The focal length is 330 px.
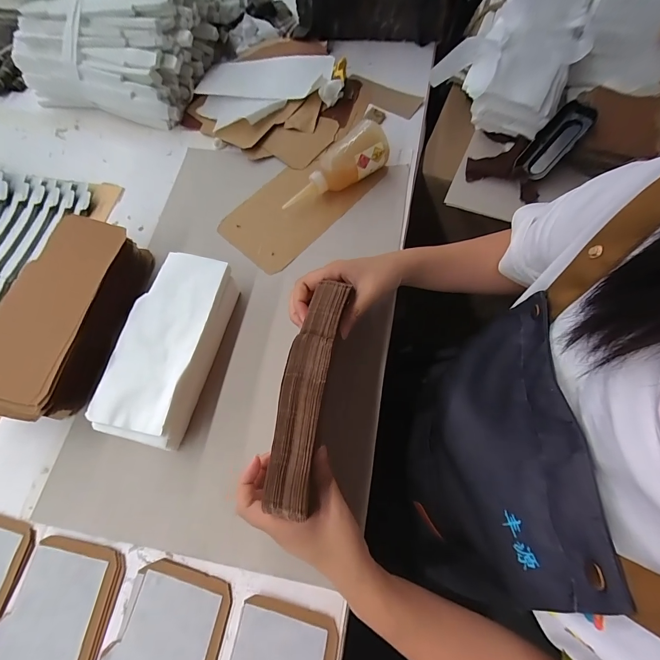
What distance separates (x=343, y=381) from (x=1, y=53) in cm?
92.1

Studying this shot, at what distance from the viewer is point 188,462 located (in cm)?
38.0

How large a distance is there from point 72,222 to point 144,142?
0.237m

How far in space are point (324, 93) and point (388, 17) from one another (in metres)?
0.216

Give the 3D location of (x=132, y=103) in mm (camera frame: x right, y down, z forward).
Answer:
(-314, -360, 532)

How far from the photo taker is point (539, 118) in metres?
0.493

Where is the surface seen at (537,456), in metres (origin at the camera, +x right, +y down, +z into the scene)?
(0.165, 0.101, 0.266)

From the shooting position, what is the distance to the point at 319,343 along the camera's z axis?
0.313 meters

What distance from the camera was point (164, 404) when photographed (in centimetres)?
35.4

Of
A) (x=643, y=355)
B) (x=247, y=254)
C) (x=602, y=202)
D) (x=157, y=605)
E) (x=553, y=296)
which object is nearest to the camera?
(x=643, y=355)

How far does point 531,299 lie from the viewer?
0.322 meters

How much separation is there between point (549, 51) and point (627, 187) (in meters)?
0.391

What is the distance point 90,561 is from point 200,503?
123mm

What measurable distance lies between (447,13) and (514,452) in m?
0.740

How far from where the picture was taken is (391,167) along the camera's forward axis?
1.692 feet

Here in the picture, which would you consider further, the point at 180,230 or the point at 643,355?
the point at 180,230

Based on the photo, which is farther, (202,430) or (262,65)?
(262,65)

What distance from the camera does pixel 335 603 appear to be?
32.4cm

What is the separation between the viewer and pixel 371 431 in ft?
1.333

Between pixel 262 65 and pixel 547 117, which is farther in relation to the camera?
pixel 262 65

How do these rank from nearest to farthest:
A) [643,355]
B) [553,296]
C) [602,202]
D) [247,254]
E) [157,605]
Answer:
[643,355], [602,202], [553,296], [157,605], [247,254]

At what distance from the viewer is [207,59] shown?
60.3 cm

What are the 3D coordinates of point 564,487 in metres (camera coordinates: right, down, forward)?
(0.167, 0.112, 0.239)
